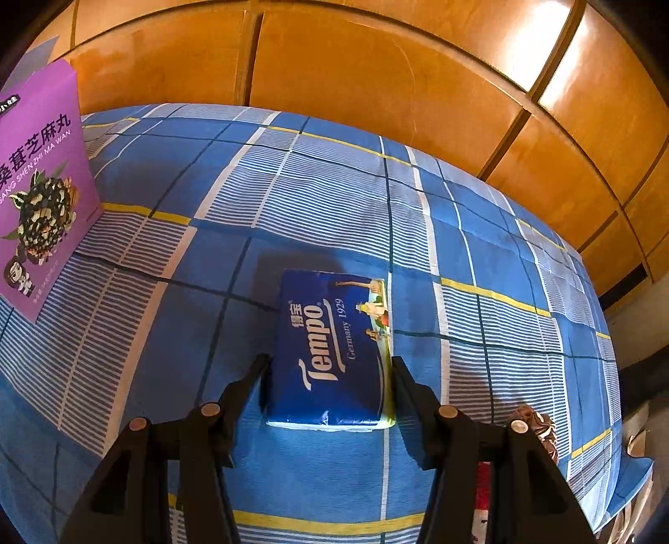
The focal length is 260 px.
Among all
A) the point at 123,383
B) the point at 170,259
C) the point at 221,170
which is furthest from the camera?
the point at 221,170

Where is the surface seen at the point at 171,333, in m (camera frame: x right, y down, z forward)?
(-0.079, 0.021, 0.111)

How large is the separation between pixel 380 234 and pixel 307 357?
114 millimetres

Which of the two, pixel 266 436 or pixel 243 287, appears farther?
pixel 243 287

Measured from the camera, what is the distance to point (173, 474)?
0.080 m

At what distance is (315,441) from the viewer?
0.337 feet

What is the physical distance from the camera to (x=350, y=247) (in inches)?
6.60

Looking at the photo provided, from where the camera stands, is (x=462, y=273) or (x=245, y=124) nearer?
(x=462, y=273)

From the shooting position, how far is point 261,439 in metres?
0.098

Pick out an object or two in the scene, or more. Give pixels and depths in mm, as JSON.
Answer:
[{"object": "tissue pack", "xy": [335, 347], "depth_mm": 106}, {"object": "bed", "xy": [481, 260], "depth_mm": 202}]

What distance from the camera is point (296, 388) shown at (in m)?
0.096

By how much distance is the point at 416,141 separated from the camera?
0.305 metres

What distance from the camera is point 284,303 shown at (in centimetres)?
11.4

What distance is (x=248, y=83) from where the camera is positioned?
247 mm

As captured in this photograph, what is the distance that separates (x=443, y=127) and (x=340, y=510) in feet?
1.345

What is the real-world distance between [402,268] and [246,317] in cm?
10.6

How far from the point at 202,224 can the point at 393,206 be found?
0.489 feet

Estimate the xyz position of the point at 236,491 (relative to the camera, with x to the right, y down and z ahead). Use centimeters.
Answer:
(-4.0, 8.6, 8.1)
